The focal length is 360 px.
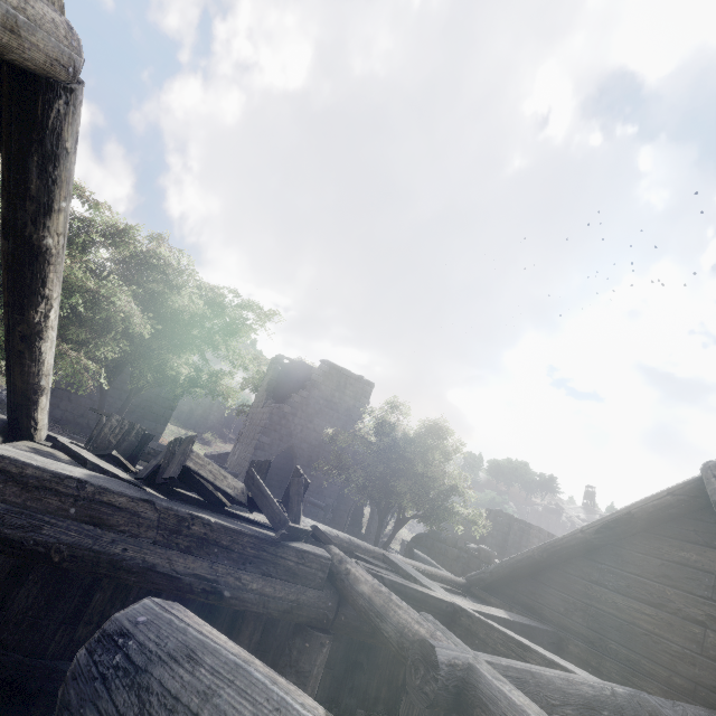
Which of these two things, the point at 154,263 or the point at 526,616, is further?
the point at 154,263

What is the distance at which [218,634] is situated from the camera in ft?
4.30

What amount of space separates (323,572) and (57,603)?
435cm

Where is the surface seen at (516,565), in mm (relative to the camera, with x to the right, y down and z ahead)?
(3290, 4314, 7441)

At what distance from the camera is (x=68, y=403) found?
16594 mm

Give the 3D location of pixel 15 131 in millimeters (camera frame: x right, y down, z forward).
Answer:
(-2509, -1657, 2619)

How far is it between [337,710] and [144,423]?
50.5 ft

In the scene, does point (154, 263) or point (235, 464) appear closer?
point (154, 263)

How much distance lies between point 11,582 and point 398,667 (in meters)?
7.24

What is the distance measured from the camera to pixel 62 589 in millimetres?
5559

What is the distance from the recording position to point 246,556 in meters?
4.34

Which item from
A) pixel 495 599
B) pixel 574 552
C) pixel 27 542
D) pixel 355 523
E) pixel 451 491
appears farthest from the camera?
pixel 355 523

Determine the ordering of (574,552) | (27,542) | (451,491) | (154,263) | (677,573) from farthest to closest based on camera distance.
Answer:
(451,491) > (154,263) > (574,552) > (677,573) > (27,542)

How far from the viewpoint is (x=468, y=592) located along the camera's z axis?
317 inches

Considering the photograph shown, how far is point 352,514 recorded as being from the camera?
27.3 metres

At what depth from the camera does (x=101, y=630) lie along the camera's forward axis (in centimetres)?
122

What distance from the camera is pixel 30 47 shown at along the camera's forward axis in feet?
6.78

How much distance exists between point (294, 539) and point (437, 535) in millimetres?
11968

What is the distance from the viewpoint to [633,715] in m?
3.50

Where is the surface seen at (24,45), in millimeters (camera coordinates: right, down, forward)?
(-1886, -1766, 2021)

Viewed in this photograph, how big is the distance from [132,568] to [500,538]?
24477mm

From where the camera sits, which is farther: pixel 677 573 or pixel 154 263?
pixel 154 263

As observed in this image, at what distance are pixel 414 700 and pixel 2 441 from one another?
588 centimetres
